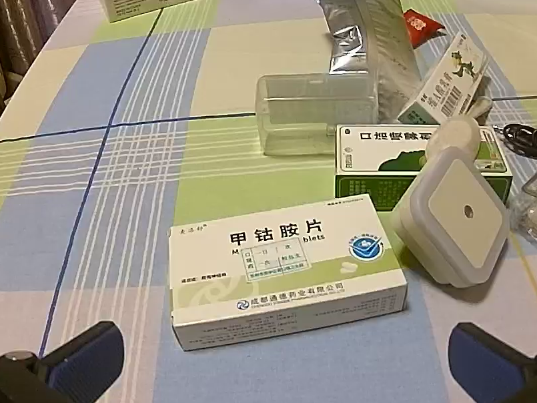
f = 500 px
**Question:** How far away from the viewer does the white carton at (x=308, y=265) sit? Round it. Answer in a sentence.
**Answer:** The camera is 26 centimetres from the white carton at (x=308, y=265).

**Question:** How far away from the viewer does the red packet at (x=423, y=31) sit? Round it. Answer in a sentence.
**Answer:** The camera is 47 centimetres from the red packet at (x=423, y=31).

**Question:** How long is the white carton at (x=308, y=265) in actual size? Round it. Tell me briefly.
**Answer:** About 12 centimetres.

